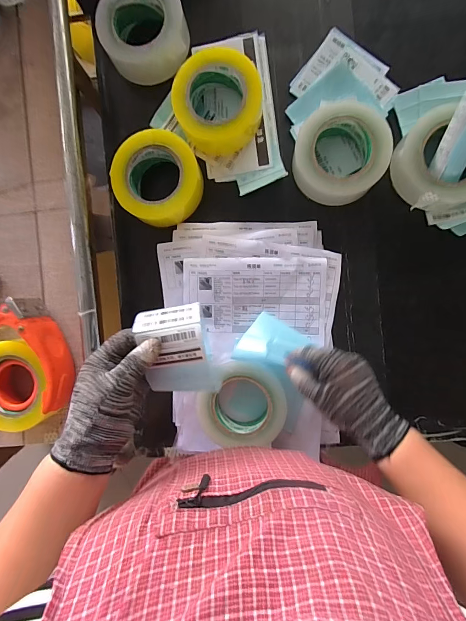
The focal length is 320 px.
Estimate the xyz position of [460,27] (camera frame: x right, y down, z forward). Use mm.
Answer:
(326, -406, 466)

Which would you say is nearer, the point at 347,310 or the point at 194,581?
the point at 194,581

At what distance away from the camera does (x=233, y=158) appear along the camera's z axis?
1.623 ft

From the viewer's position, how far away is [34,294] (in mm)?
482

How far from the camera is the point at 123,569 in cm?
21.5

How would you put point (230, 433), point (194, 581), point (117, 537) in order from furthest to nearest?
point (230, 433) → point (117, 537) → point (194, 581)

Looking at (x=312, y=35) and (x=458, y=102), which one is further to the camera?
(x=312, y=35)

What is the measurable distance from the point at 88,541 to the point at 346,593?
7.15 inches

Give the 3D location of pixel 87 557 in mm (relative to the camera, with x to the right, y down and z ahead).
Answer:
(-102, 173, 228)

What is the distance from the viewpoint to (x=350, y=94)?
0.476m

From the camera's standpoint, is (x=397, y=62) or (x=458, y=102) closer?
(x=458, y=102)

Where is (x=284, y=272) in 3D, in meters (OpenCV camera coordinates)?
(0.076, -0.055, 0.475)

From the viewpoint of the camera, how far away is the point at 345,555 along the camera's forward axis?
21.0 cm

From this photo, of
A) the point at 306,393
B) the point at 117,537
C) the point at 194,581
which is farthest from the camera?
the point at 306,393

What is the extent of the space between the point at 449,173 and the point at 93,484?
21.82 inches

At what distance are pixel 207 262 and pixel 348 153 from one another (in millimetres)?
259

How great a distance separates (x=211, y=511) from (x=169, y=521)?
0.034m

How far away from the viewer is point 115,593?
20.1 centimetres

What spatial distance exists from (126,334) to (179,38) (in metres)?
0.440

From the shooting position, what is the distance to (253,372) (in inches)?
17.81

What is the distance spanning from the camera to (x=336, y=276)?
0.473 meters

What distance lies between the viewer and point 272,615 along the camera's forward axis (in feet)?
0.623

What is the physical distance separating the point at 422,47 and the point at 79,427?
66.3 centimetres
